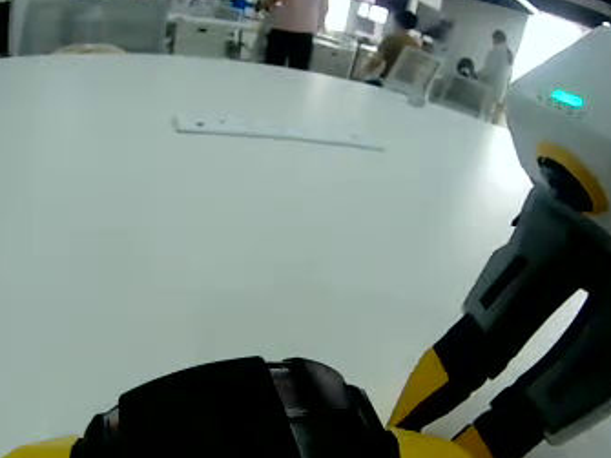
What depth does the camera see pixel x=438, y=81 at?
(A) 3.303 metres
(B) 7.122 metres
A
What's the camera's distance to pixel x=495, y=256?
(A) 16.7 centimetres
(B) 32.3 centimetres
A
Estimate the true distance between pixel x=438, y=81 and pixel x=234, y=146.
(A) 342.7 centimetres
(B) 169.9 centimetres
A
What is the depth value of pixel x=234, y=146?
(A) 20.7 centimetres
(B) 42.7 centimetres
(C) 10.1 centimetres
B
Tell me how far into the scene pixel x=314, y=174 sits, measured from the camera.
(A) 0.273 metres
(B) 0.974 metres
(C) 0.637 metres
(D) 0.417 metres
D
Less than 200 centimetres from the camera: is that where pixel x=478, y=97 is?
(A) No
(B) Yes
A
